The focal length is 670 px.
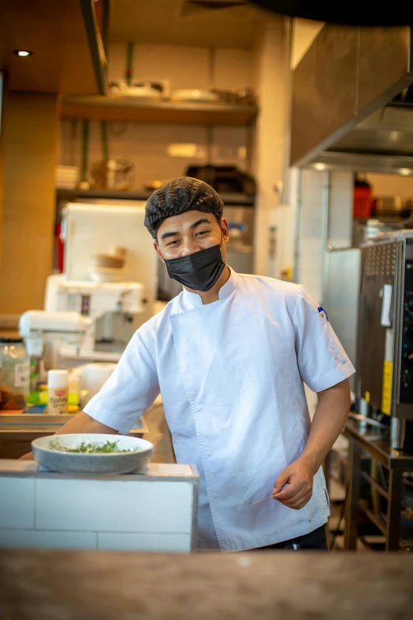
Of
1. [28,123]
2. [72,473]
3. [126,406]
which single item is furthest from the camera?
[28,123]

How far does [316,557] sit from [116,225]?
310cm

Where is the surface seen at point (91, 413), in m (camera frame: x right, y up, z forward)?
(-0.27, -0.25, 1.59)

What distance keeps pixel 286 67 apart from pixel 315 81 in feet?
6.48

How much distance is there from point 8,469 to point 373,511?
2.03m

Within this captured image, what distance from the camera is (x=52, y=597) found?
59 centimetres

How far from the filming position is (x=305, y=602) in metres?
0.58

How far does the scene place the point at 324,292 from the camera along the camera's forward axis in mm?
4797

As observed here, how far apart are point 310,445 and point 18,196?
371 centimetres

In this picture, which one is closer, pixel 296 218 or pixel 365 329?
pixel 365 329

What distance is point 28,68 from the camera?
363cm

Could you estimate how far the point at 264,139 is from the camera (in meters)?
5.81

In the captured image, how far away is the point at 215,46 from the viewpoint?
6531 millimetres

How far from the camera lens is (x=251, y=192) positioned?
589 centimetres

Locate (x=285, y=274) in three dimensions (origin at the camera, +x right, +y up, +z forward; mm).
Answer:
(597, 270, 5062)

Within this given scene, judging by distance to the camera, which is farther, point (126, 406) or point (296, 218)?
point (296, 218)

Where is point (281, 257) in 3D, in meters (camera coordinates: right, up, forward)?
(0.58, 0.41, 5.21)

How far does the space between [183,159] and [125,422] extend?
5.25 metres

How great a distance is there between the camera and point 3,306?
4621mm

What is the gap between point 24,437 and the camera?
79.1 inches

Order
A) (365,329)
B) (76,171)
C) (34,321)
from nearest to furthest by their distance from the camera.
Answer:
1. (34,321)
2. (365,329)
3. (76,171)

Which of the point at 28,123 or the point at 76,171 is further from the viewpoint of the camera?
the point at 76,171

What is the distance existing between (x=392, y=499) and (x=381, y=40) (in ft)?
5.55
